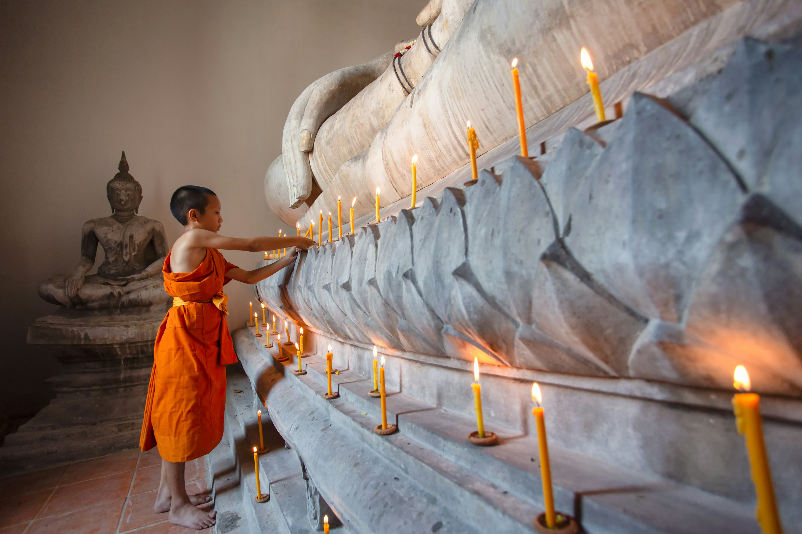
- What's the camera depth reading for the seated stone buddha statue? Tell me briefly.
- Approximately 3.32 meters.
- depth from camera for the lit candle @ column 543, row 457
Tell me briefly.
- About 0.69 meters.
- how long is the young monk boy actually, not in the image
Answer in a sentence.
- That's around 1.24 meters.
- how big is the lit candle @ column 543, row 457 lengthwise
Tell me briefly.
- 0.22 meters end to end.
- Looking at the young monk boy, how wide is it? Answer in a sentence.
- It measures about 0.30 meters.
